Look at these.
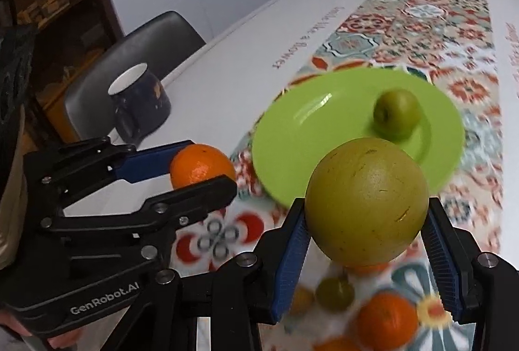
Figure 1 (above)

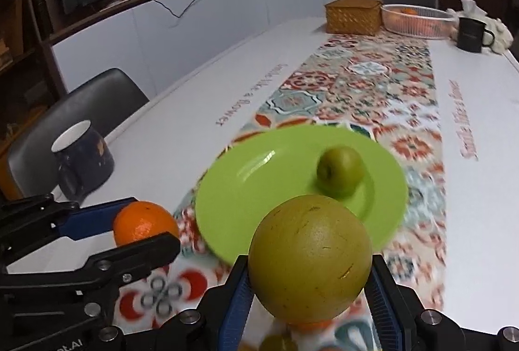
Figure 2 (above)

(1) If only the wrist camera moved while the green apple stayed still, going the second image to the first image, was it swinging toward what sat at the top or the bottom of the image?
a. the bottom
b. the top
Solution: a. the bottom
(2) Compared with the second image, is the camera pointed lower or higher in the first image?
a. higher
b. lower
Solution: b. lower
